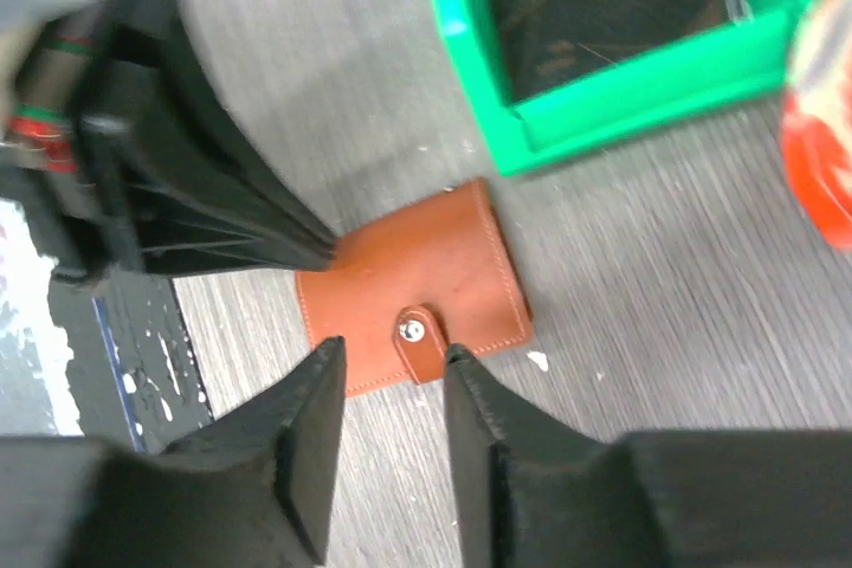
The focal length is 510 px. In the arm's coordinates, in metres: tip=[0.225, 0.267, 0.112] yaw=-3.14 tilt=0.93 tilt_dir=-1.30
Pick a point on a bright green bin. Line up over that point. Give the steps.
Bright green bin: at (721, 65)
Where the gripper would land: (467, 329)
Offset right in the picture ≈ 0.098 m
Offset up in the picture ≈ 0.096 m
Picture right, in the arm's axes = (cos(yaw), sin(yaw)) = (cos(-3.14), sin(-3.14)) = (-1.000, -0.002)
Picture up, in the arm's axes = (-sin(yaw), cos(yaw)) = (0.002, -1.000)
Move = offset right × picture right + offset up × picture up = 0.098 × (-1.000, -0.002) + 0.096 × (0.002, -1.000) = (-0.098, -0.096) m
New position = tip + move = (0.225, 0.267) + (-0.098, -0.096) = (0.127, 0.171) m
Length of the move = √((-0.098)² + (-0.096)²) = 0.137 m
Lined up to begin with (within 0.02 m)? 0.137 ≥ 0.02, so no
